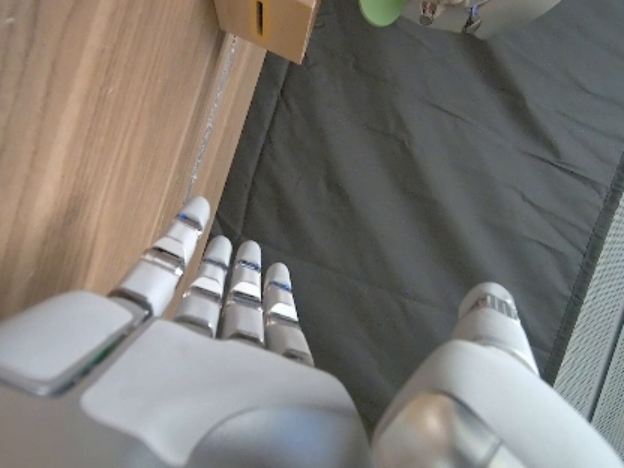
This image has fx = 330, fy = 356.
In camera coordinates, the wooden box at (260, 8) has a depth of 299 mm.
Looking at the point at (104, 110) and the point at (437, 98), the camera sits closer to the point at (104, 110).
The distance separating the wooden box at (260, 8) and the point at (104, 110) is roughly 177 mm.
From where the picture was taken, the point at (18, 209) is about 140 mm away.
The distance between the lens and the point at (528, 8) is 300 mm.
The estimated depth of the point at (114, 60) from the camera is 182 mm.
